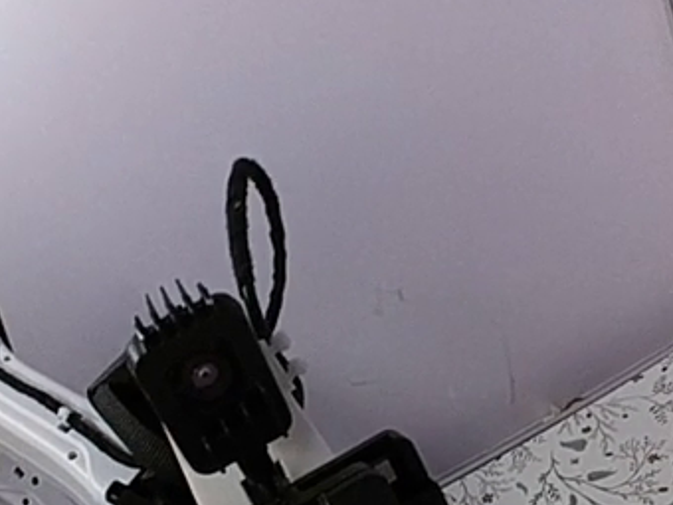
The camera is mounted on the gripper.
Can you tell how far the spot at (307, 34) is from the camera?
A: 0.65 meters B: 0.44 meters
A: 0.65 meters
Can you tell how far the spot at (339, 88) is from the camera?
A: 0.67 meters B: 0.32 meters
A: 0.67 meters
Can you tell how far the spot at (224, 74) is from the camera?
A: 0.64 meters B: 0.33 meters C: 0.17 meters D: 0.09 meters
A: 0.64 meters
Can you tell how far the spot at (74, 296) is from the camera?
A: 0.66 meters B: 0.31 meters
A: 0.66 meters
